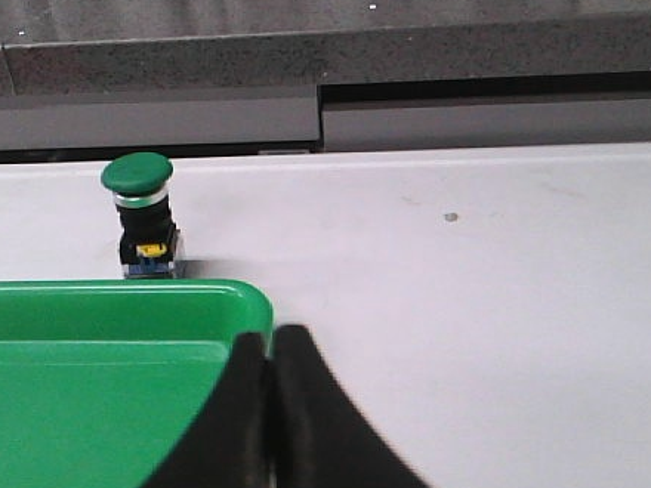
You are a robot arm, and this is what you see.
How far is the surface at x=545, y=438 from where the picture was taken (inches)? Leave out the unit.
13.0
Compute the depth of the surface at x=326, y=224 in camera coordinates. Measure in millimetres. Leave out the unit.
473
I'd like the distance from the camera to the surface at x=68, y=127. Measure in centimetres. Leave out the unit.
55.3
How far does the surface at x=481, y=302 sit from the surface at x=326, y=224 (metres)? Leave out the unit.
0.117
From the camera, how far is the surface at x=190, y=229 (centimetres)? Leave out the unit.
47.4
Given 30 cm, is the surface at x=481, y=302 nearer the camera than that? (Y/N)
N
